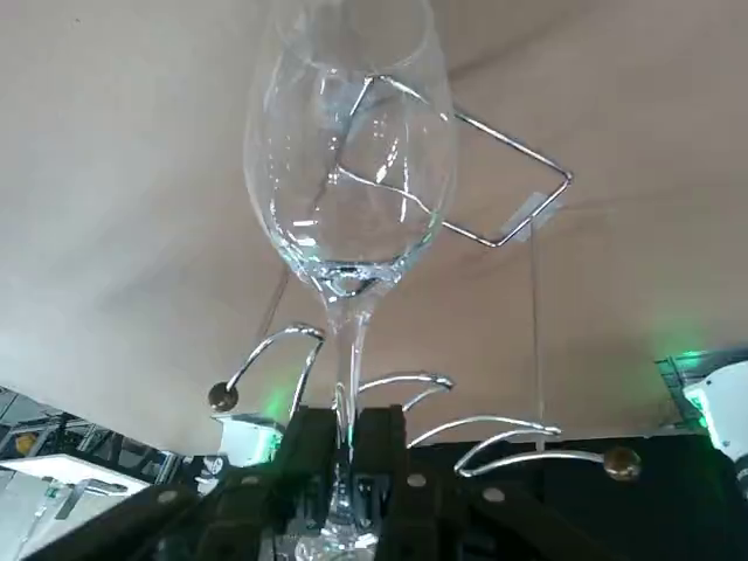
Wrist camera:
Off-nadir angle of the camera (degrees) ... 53 deg
